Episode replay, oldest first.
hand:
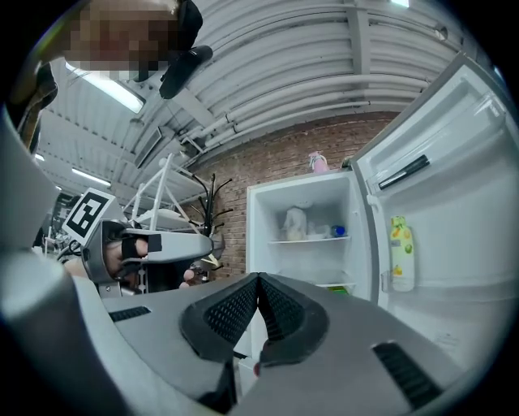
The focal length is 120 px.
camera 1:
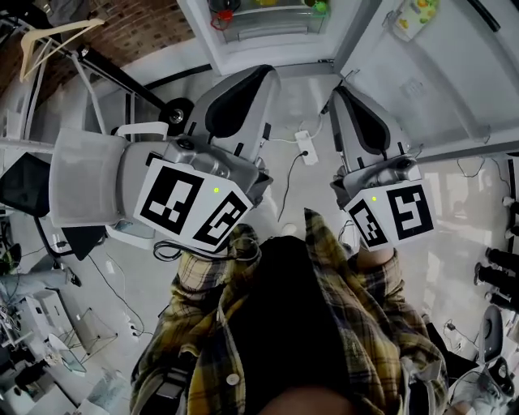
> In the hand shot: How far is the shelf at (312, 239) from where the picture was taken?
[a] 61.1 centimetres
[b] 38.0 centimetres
a
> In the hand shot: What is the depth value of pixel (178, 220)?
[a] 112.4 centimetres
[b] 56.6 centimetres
a
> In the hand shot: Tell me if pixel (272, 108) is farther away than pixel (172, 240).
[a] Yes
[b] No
a
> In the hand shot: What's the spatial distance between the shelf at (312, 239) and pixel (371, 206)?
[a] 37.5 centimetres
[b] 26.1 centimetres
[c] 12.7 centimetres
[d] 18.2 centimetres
a
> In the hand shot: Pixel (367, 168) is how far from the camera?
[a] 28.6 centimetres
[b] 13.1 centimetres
a
